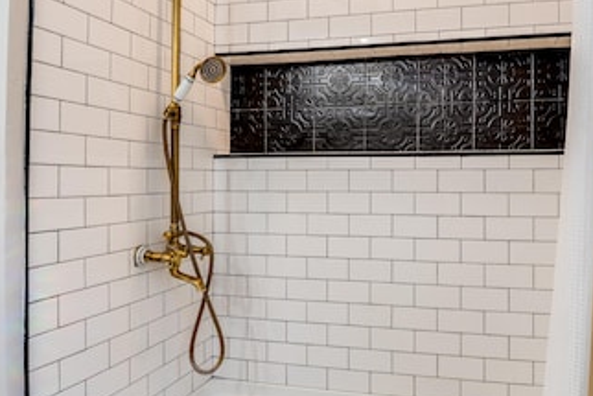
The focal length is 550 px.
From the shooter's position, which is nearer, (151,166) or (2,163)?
(2,163)

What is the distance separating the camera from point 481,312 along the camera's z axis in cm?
179

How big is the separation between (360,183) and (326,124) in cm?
26

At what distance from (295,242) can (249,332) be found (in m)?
0.39

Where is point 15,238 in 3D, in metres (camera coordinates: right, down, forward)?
(-0.60, 0.09, 1.31)

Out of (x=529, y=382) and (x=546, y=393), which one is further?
(x=529, y=382)

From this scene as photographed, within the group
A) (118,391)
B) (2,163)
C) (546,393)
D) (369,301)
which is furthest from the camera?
(369,301)

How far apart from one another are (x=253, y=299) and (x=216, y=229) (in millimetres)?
294

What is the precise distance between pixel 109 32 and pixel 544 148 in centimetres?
135

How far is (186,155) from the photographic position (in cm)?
195

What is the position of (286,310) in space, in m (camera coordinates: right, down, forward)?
(-0.03, 0.41, 2.06)

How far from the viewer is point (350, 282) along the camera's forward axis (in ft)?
6.42

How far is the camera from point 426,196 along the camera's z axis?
6.05ft

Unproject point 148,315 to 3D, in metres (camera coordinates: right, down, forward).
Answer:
(-0.43, 0.35, 1.77)

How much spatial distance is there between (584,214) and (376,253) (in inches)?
41.3

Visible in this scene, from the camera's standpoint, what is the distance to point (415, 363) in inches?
74.2

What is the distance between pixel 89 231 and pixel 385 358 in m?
1.05

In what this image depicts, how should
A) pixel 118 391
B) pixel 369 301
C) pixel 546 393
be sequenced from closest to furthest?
pixel 546 393
pixel 118 391
pixel 369 301

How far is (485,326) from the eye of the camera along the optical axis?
5.88 feet

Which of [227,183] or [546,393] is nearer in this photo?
[546,393]

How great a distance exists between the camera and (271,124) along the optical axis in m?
2.10

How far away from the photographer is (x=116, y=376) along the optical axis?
1.63 m

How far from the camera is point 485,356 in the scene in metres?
1.80
